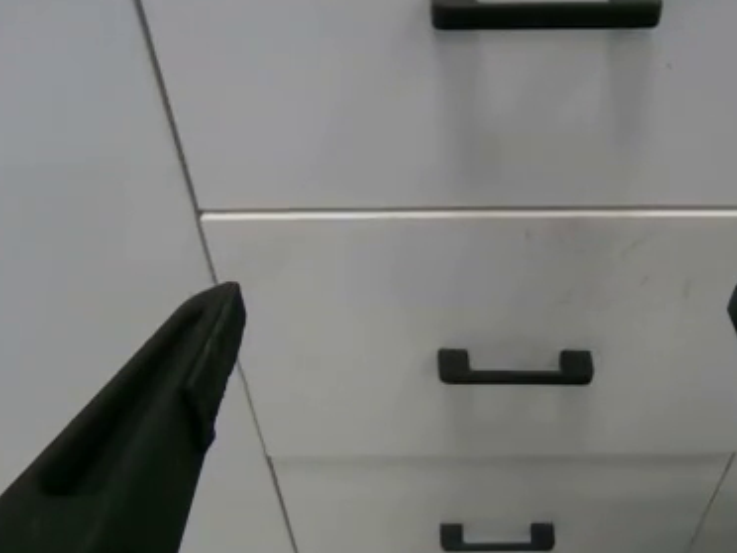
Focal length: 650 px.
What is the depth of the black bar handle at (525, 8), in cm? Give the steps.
Actual size ≈ 10.2 cm
Edges: (430, 8), (660, 8)
Size in pixels = 660 - 430 = 230 px
Distance from the camera = focal length * actual size / size in pixels = 650 * 10.2 / 230 = 28.8 cm
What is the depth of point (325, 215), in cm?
36.5
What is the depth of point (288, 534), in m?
0.581
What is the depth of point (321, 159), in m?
0.343
